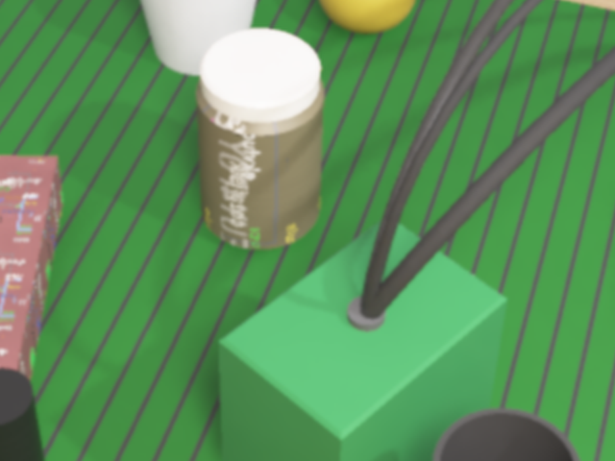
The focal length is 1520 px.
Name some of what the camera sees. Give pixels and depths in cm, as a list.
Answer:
- cylinder [4,440]: 74.0 cm

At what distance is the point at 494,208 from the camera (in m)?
0.940

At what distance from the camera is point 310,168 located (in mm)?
877

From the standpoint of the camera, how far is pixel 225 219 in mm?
896

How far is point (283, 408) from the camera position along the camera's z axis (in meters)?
0.713

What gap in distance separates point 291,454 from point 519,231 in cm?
26.0

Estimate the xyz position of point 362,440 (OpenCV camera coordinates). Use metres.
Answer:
(0.025, 0.096, 0.705)

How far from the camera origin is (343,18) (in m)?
1.027

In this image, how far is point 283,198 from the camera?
878 millimetres

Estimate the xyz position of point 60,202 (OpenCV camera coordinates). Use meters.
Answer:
(-0.148, -0.017, 0.927)

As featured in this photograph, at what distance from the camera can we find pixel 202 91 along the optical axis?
2.791 feet

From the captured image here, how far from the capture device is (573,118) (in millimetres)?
999
